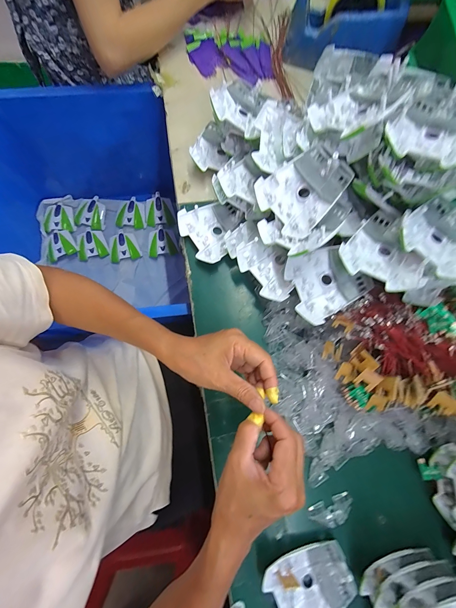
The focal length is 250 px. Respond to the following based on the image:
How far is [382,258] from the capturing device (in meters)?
0.333

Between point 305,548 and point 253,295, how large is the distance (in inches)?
13.93

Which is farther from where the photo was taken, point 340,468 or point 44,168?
point 44,168

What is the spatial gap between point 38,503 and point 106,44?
662 millimetres

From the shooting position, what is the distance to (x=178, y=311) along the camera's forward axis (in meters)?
0.449

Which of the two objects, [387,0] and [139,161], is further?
[139,161]

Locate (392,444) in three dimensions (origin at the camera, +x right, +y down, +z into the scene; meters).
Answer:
(0.238, 0.204, 0.363)

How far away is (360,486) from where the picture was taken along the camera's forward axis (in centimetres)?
36.0

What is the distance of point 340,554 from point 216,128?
2.243 ft

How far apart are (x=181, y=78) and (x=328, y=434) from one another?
26.55 inches

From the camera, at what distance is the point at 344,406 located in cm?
36.0

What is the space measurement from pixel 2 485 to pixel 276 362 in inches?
12.58

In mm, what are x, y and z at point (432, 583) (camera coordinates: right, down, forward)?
(239, 327, 293)

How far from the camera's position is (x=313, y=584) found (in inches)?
13.09

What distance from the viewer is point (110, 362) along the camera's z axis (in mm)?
416

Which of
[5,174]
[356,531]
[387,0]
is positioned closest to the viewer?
[356,531]

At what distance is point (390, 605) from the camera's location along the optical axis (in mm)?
298

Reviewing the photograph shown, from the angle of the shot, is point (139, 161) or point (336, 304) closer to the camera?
point (336, 304)

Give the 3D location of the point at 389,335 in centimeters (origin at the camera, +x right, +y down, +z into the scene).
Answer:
(20.2, 3.9, 31.2)

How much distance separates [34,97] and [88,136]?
137 millimetres

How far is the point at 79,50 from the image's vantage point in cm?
51.5

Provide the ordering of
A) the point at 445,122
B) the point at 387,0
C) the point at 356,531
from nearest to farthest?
1. the point at 445,122
2. the point at 356,531
3. the point at 387,0

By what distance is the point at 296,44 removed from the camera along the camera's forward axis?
0.465m
